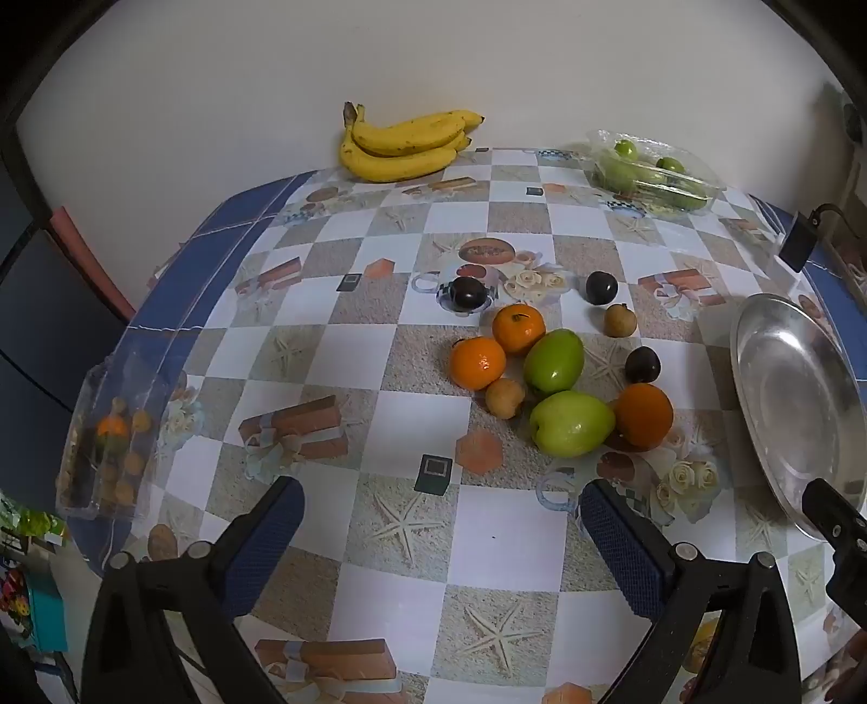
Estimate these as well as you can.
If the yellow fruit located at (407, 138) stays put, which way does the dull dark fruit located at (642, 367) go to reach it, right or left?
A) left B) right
A

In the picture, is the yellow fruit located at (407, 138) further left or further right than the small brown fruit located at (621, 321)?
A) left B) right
A

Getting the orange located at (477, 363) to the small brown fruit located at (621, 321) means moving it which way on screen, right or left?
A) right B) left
A

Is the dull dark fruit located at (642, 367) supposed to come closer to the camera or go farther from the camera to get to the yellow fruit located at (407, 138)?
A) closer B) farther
B

